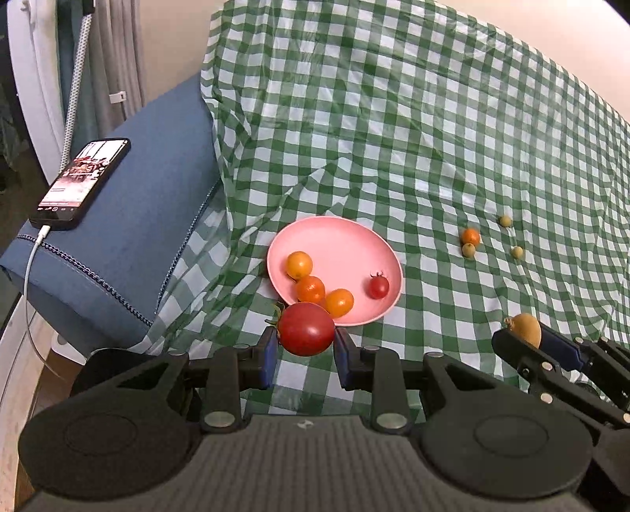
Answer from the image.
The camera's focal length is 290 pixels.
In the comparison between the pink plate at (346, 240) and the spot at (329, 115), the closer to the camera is the pink plate at (346, 240).
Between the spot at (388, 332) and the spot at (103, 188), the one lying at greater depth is the spot at (388, 332).
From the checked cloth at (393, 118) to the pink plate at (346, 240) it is 34.4 centimetres.
